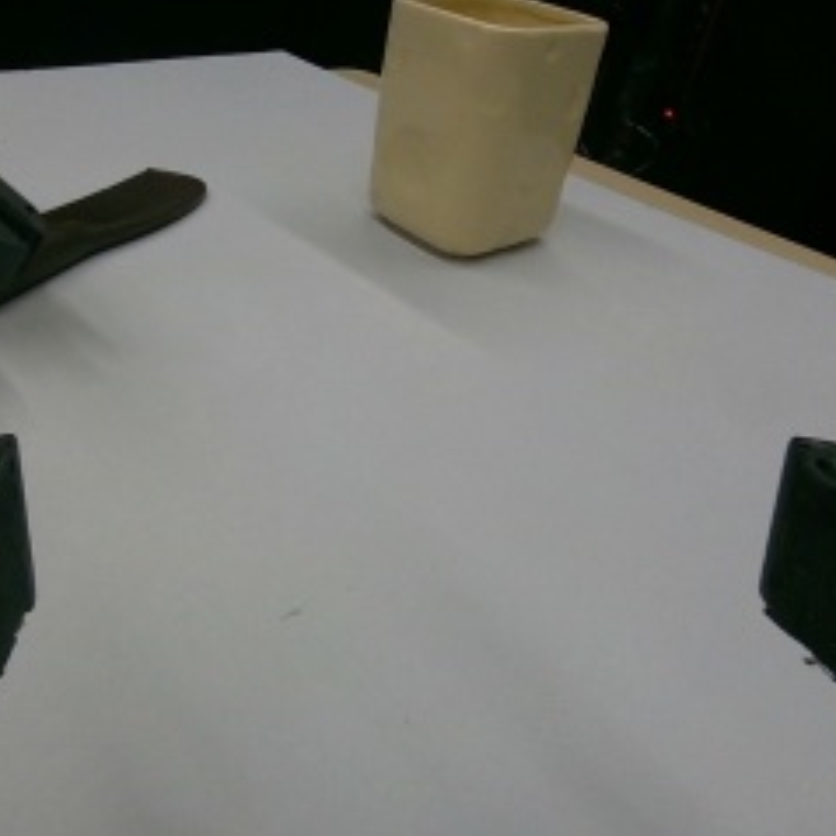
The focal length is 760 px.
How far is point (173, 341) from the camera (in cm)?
30.7
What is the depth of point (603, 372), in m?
0.318
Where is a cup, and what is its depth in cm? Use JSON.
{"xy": [487, 57], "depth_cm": 32.8}
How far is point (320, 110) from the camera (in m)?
0.581
